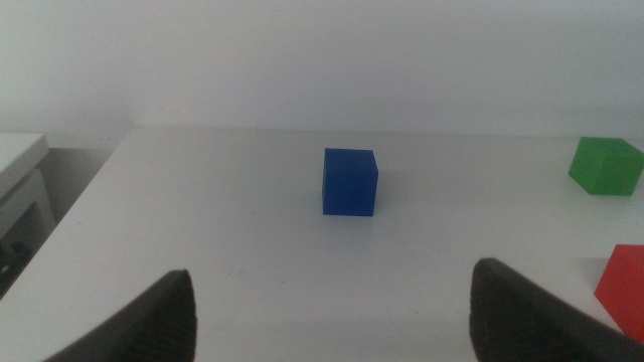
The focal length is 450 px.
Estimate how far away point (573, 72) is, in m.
0.624
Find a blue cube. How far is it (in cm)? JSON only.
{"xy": [350, 181], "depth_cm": 44.0}
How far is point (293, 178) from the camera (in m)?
0.532
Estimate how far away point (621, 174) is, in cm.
50.8
